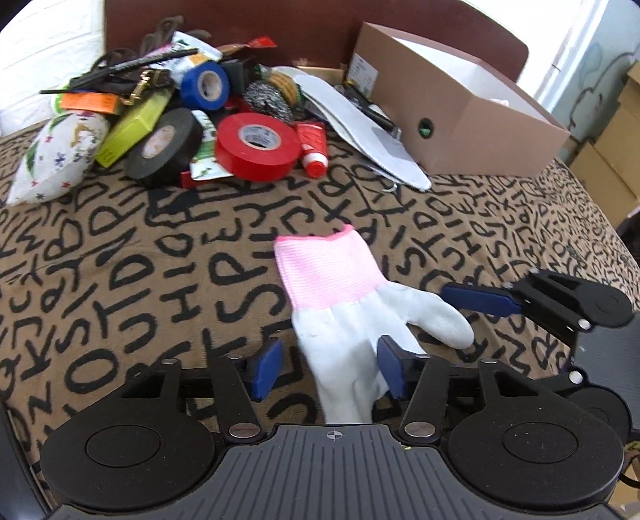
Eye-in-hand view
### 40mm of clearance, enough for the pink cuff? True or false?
false

